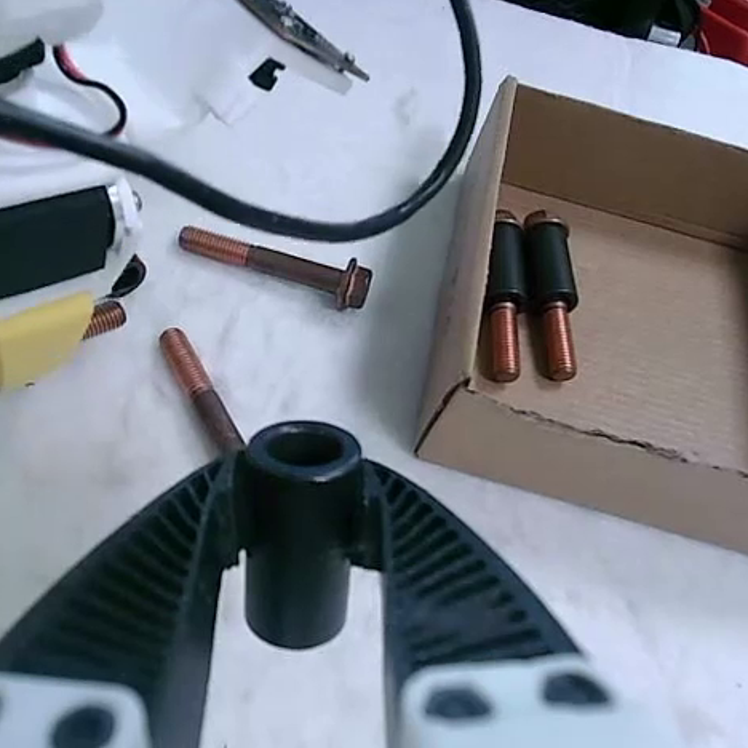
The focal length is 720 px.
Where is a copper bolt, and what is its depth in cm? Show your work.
Position in the image: (350, 285)
Edge pixels: (194, 254), (368, 288)
Size in the image = sqrt((368 - 194)**2 + (288 - 254)**2) = 177 px
True size ~ 6.9 cm
Distance = focal length * true size / size in the image = 720 * 6.9 / 177 = 28.1 cm
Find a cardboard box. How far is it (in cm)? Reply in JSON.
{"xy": [688, 429], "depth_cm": 27.1}
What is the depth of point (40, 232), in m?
0.148
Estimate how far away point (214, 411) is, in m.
0.233
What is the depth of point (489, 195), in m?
0.250
